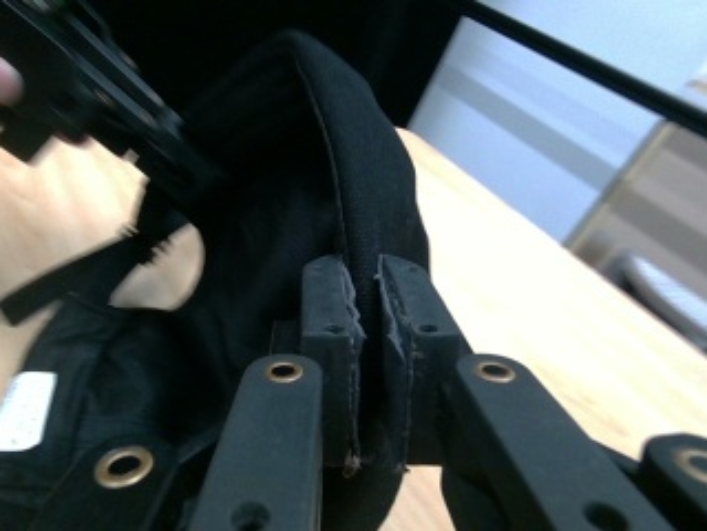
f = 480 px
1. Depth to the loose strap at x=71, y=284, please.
21.8 cm
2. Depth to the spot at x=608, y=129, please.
129.8 cm
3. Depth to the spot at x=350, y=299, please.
9.6 cm
